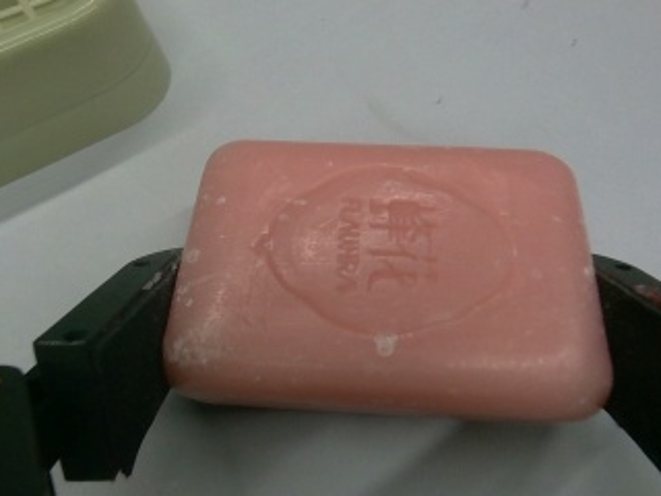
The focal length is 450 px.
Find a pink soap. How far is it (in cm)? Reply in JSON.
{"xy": [387, 282], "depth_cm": 7.3}
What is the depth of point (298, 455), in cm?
9.2
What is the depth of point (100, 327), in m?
0.06
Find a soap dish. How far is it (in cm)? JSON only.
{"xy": [25, 77], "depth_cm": 10.7}
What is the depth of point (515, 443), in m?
0.09
